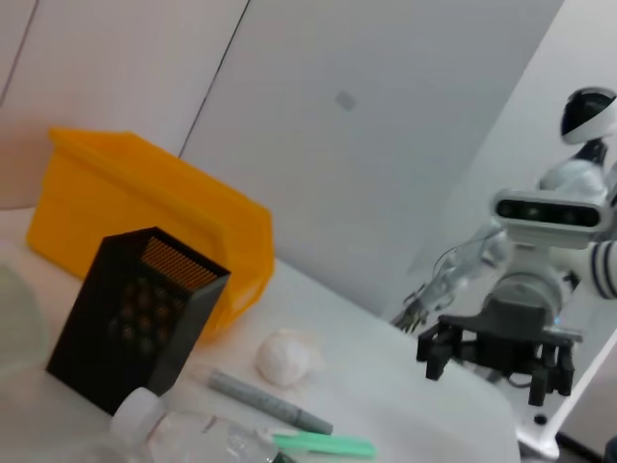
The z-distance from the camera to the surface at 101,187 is 52.5 centimetres.
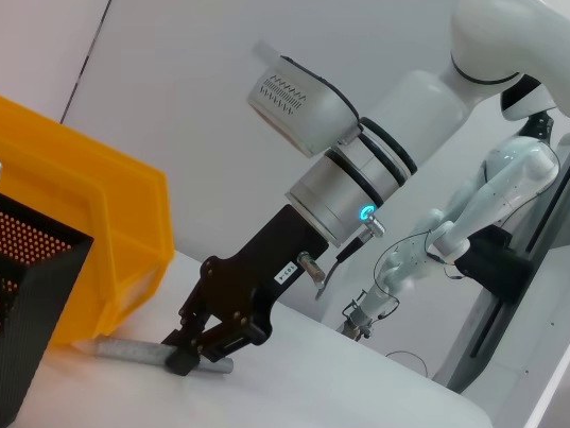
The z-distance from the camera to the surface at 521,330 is 191.8 centimetres.
